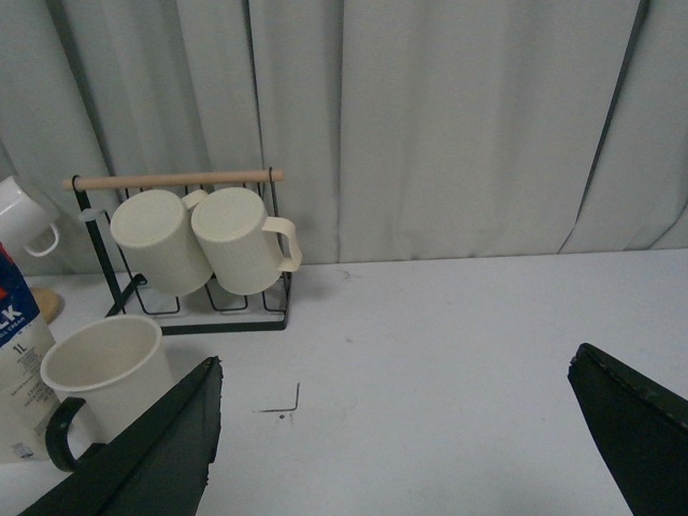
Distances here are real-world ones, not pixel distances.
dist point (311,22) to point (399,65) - 4.1 inches.
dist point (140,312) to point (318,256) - 10.0 inches.
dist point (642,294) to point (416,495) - 17.0 inches.
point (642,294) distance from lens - 22.3 inches.
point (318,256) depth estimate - 25.1 inches.
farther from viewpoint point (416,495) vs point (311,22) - Point (311,22).
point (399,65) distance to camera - 18.4 inches.
